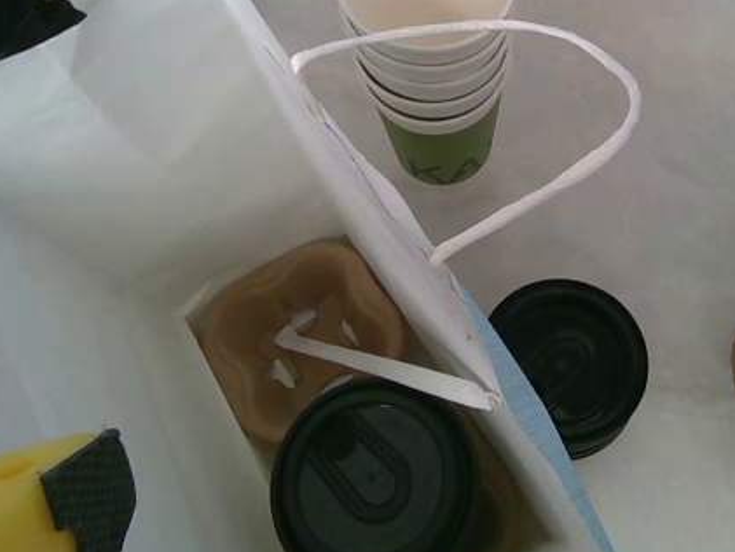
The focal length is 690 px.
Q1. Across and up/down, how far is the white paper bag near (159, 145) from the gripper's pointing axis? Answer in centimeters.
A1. left 11.8 cm / down 2.3 cm

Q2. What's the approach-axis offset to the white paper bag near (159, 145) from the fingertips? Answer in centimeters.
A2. about 18.1 cm

